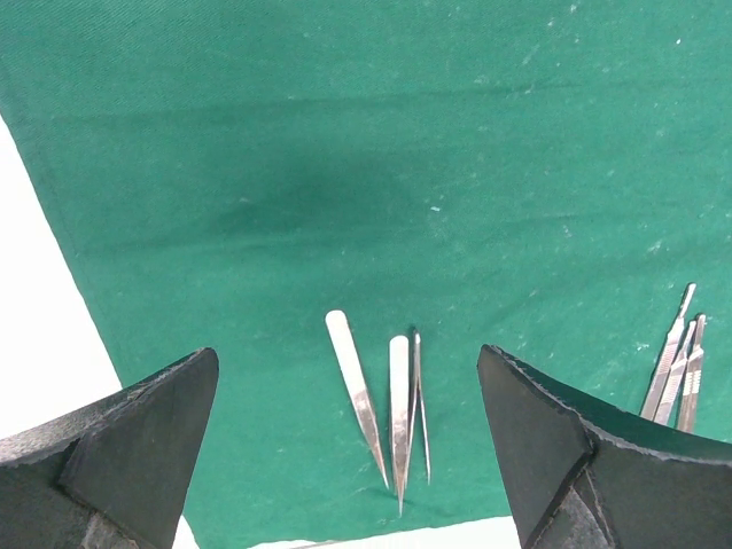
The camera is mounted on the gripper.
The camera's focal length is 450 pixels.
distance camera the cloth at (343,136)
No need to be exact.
18 centimeters from the camera.

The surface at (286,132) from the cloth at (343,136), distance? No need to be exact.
It comes to 2 centimeters.

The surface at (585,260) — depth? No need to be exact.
The depth is 22 centimeters.

